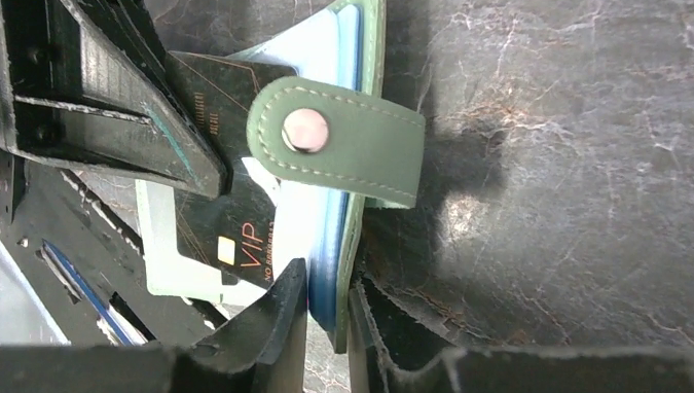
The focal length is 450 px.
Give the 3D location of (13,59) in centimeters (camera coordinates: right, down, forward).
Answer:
(-11.5, -4.8, 15.1)

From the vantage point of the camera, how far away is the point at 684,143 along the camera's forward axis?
0.098 m

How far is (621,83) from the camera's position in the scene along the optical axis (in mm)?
104

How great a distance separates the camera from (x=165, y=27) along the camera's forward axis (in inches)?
8.44

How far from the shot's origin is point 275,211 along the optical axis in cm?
16.3

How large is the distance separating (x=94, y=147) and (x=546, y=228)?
0.164 m

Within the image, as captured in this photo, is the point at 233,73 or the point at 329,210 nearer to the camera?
the point at 329,210

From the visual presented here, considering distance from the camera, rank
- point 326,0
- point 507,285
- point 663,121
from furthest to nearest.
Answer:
point 326,0
point 507,285
point 663,121

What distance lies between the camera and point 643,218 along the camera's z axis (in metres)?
0.102

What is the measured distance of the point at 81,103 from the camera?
162 mm

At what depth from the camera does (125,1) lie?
0.164 metres

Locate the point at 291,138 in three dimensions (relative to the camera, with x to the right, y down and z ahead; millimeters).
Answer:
(-12, -12, 95)

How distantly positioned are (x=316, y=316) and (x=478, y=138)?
0.068 m

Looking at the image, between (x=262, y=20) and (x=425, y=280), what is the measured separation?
0.115 metres

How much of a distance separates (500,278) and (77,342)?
0.302 m

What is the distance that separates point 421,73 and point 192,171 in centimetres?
9.1

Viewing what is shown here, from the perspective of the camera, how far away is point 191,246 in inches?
7.43

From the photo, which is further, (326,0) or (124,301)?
(124,301)

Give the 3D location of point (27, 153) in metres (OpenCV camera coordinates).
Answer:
(-0.121, -0.016, 0.164)

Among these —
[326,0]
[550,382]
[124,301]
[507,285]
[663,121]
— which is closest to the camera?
[550,382]

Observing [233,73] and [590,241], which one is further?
[233,73]

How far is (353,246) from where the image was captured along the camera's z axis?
122mm
